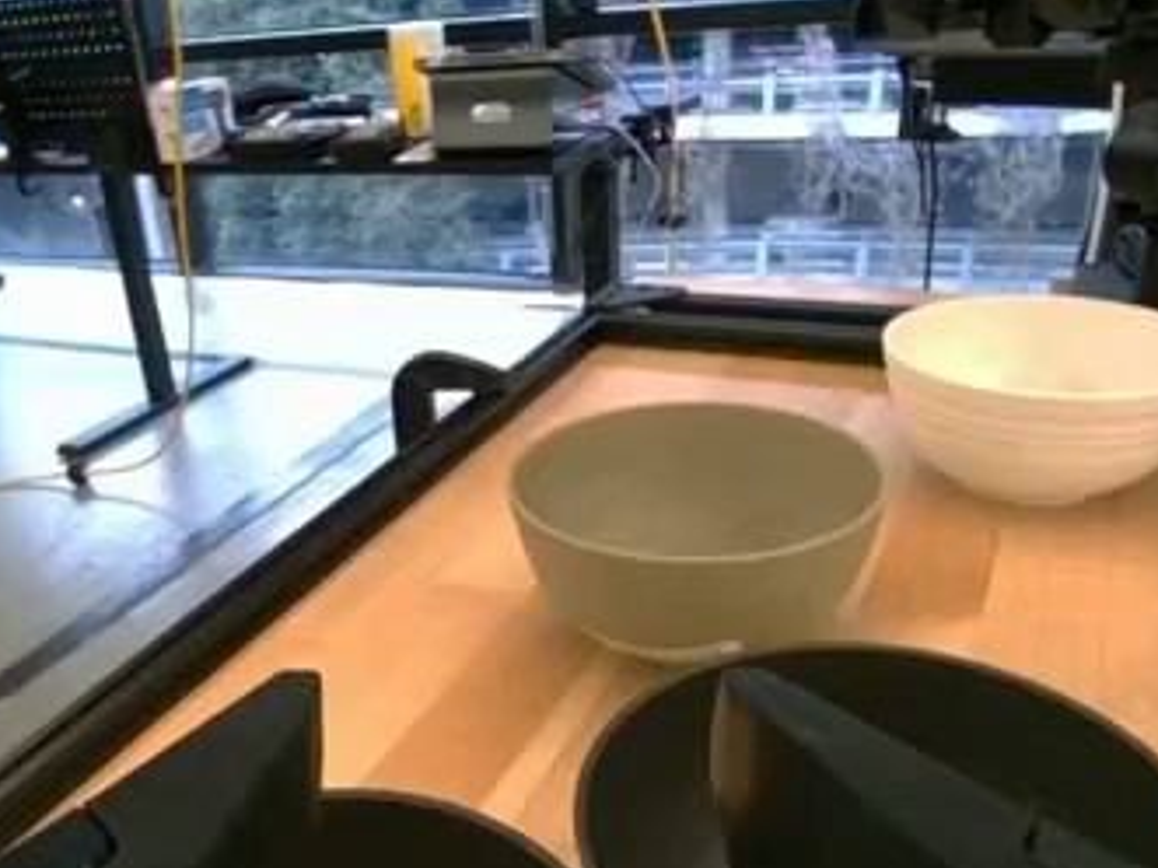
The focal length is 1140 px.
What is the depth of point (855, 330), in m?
0.77
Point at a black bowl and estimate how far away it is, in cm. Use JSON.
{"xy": [1023, 740], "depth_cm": 33.0}
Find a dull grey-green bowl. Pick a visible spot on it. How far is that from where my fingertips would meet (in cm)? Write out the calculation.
Where the fingertips would meet: pixel (528, 723), depth ~ 11.0 cm
Dull grey-green bowl: pixel (697, 509), depth ~ 52.2 cm
Forward = object depth - fingertip depth = 52.2 - 11.0 = 41.2 cm
Right of the fingertips ~ 11.6 cm
Down from the fingertips ~ -2.6 cm
Total distance = sqrt(forward**2 + right**2 + down**2) = sqrt(41.2**2 + 11.6**2 + (-2.6)**2) = 42.9 cm
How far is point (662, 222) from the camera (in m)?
2.91
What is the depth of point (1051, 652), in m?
0.45
